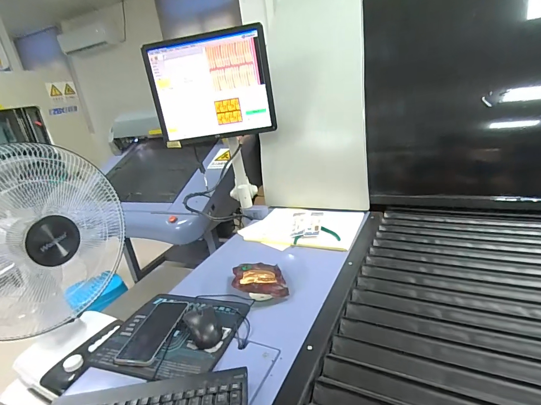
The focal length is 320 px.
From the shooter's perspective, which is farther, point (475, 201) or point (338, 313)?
point (475, 201)

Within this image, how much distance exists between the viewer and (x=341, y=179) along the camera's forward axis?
1.028m

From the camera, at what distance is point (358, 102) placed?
0.957 m

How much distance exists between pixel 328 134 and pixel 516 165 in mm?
1177

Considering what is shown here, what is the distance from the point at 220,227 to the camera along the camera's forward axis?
199.1cm

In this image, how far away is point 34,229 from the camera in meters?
0.786

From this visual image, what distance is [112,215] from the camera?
0.961m

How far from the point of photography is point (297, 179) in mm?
1090

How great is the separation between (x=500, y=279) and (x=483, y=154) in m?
1.204

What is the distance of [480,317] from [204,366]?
49.0cm

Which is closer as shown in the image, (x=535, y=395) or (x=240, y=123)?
(x=535, y=395)

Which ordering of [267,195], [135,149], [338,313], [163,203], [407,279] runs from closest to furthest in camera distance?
[338,313]
[407,279]
[267,195]
[163,203]
[135,149]

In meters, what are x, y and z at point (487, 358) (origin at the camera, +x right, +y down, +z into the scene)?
(0.334, 0.240, 0.493)

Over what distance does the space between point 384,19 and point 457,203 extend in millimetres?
668

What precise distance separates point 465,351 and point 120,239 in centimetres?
93.5

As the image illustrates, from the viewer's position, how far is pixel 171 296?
741 millimetres

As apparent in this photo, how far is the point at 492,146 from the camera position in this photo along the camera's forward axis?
1.595 metres

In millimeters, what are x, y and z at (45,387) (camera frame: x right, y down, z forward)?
(-604, 496, 862)

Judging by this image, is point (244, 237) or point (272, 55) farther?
point (272, 55)

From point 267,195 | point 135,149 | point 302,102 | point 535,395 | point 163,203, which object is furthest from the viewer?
point 135,149

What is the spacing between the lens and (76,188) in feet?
2.932

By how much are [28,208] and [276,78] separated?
813mm

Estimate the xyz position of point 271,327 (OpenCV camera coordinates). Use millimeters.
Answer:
(2, 234, 601)
